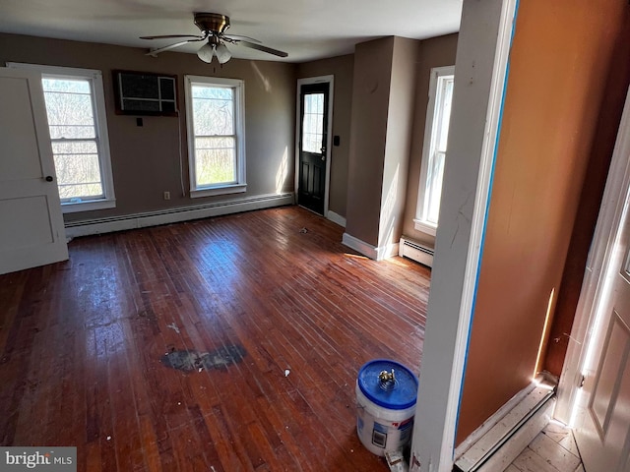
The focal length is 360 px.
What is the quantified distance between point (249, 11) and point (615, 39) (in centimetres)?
243

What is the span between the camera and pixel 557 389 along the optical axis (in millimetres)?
1953

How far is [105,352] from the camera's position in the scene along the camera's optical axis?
2.49 m

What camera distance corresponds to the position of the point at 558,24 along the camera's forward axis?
126cm

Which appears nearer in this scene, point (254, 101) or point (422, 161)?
point (422, 161)

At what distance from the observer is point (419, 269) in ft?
13.2

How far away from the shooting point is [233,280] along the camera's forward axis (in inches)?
142

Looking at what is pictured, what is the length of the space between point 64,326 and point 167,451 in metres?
1.59

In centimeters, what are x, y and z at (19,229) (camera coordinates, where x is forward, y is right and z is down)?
(358, -292, -6)

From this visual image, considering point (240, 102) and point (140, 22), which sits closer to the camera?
point (140, 22)

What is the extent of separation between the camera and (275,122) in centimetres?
588

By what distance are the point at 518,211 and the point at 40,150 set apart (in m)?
4.14

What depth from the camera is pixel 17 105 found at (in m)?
3.37

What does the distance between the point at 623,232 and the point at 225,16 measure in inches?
122

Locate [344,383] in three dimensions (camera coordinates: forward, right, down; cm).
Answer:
(227, 18, 92)

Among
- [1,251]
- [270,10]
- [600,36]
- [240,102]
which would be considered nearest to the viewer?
[600,36]

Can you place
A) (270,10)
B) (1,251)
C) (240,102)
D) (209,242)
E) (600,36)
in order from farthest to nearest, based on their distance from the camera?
(240,102) → (209,242) → (1,251) → (270,10) → (600,36)

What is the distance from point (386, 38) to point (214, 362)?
3.39 meters

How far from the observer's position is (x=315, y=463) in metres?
1.74

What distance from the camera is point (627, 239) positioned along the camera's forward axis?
5.07 ft

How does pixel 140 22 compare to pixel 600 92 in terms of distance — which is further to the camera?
pixel 140 22

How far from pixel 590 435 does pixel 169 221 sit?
5.06m

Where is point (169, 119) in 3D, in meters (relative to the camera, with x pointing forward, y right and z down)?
(4.91, -1.96, -1.58)
